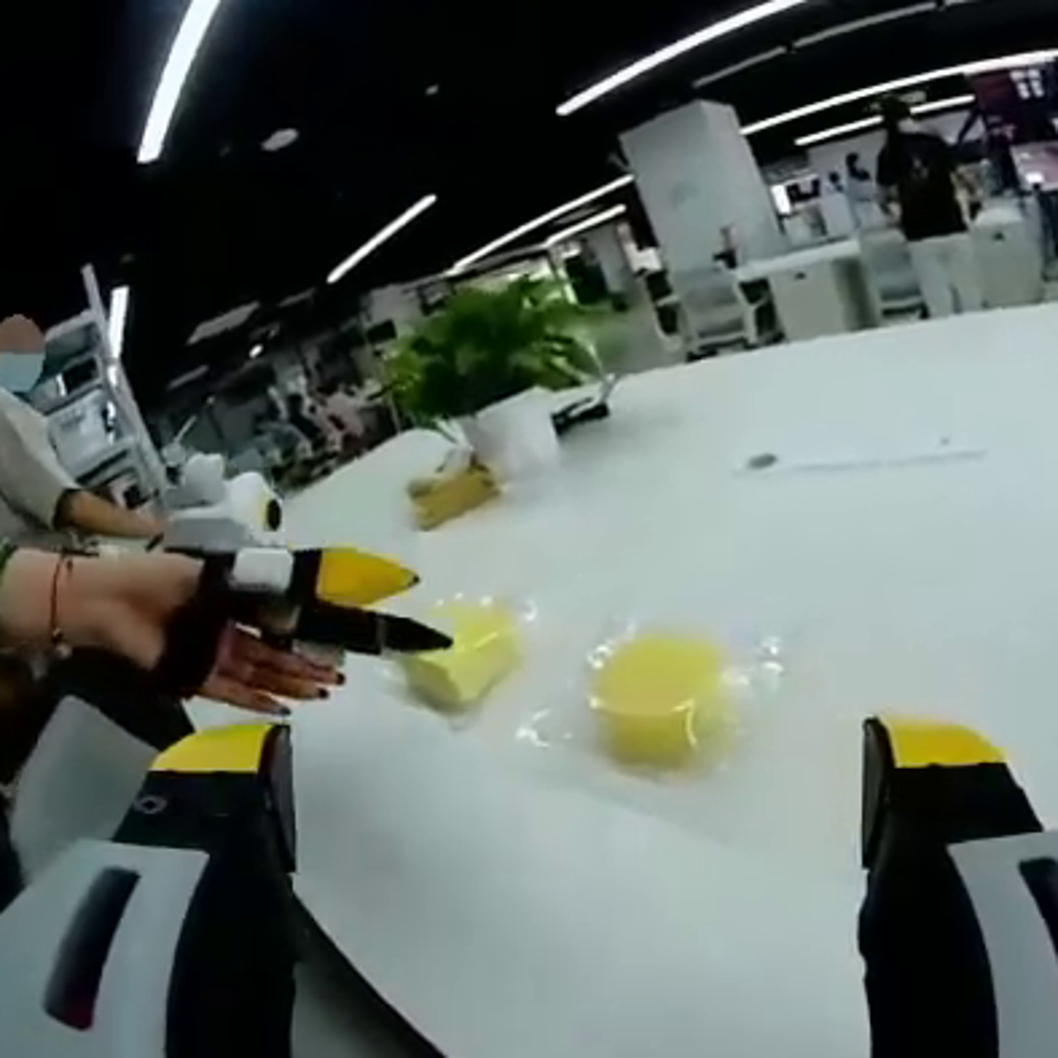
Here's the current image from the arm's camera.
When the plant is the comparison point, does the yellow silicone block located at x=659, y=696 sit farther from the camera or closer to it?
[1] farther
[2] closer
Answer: 2
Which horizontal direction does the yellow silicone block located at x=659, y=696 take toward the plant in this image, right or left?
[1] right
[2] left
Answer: 2
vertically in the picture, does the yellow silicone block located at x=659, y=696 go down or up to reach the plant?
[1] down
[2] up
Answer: 2
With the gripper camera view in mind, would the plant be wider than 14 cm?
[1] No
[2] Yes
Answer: 2
